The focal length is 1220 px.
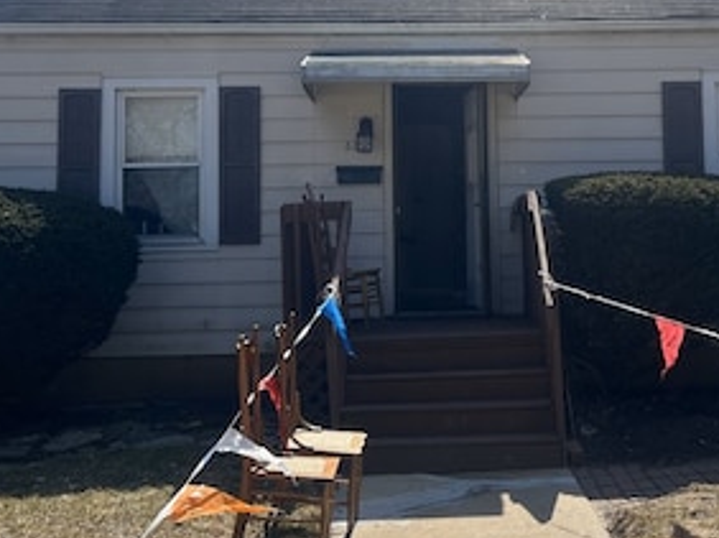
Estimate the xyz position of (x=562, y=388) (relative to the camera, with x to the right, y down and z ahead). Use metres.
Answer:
(1.37, 0.80, 8.26)

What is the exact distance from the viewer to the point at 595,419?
880cm

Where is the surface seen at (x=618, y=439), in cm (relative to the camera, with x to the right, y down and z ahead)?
(177, 116, 841)

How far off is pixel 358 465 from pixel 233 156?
4421 mm

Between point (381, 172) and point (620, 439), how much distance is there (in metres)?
3.29

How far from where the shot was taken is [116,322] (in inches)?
403

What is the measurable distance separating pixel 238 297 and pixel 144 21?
245 cm

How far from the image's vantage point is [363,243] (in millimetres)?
10541

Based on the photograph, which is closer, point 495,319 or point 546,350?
point 546,350

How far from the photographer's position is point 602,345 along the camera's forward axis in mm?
8754

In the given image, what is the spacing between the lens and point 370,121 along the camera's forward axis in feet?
34.1

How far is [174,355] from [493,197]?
300 centimetres

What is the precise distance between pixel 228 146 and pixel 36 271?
2248 millimetres

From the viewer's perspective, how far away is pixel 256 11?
10508mm

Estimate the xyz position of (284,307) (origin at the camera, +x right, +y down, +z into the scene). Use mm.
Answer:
(-585, 292, 9805)

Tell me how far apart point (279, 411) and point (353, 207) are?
4.13m

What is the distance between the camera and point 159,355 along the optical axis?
34.3 feet

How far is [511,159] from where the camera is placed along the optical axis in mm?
10476

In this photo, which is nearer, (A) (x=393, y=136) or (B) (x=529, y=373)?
(B) (x=529, y=373)

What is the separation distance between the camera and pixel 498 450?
26.6 feet

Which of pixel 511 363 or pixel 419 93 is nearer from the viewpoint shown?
pixel 511 363
